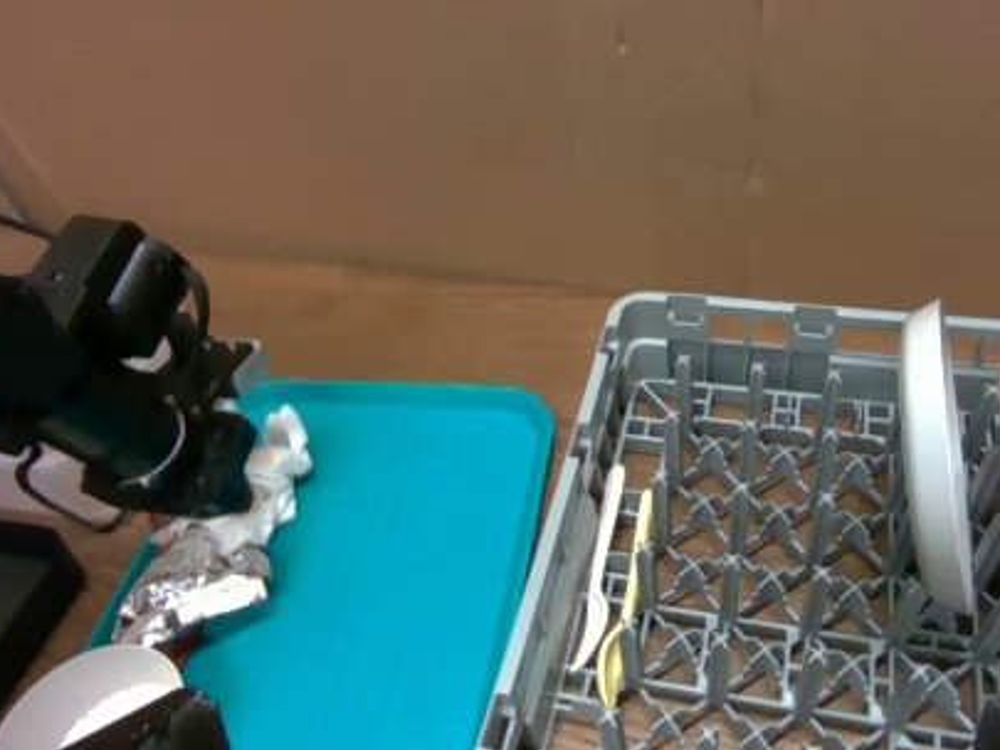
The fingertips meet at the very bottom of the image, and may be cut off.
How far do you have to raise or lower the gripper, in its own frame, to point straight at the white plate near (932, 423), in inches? down: 3.3 in
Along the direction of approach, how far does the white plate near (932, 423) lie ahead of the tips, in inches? approximately 11.4 in
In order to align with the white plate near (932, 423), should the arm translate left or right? right
